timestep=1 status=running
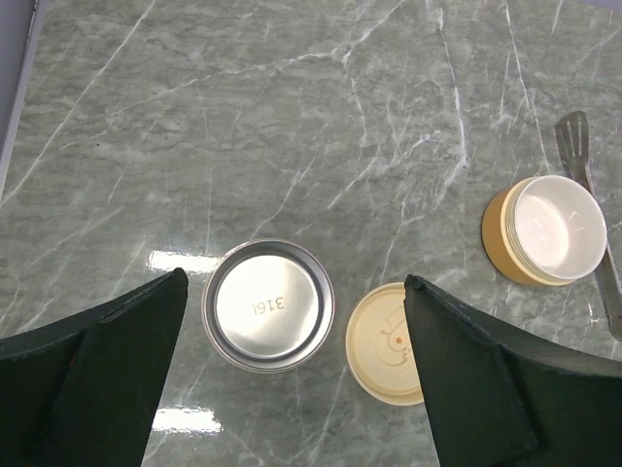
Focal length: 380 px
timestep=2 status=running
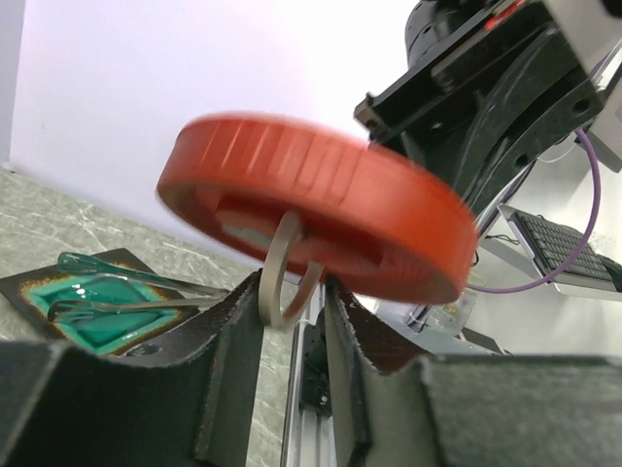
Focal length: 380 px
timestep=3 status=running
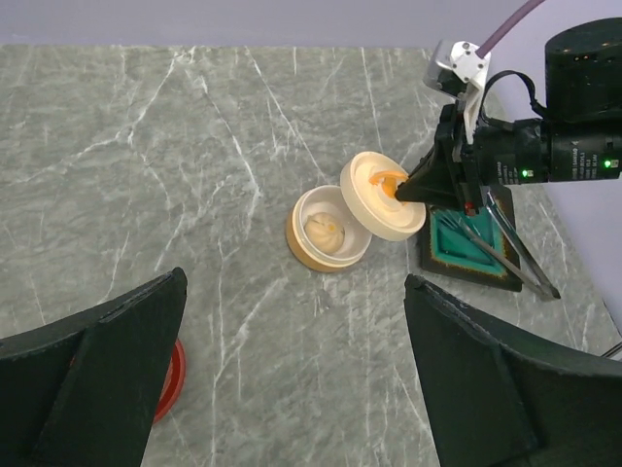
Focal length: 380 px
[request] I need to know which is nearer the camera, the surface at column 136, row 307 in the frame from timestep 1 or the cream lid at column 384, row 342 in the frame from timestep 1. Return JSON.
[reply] {"answer": "surface at column 136, row 307 in the frame from timestep 1"}
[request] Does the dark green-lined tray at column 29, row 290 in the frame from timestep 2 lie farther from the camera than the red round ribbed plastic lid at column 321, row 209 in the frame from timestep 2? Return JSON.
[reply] {"answer": true}
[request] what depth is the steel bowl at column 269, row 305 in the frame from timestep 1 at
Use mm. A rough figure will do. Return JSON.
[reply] {"answer_mm": 362}
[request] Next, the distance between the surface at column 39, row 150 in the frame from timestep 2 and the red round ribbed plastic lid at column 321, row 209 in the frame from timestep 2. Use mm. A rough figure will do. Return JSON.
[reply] {"answer_mm": 965}
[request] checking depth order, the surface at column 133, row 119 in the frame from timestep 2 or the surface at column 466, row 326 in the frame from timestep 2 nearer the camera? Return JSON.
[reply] {"answer": "surface at column 133, row 119 in the frame from timestep 2"}
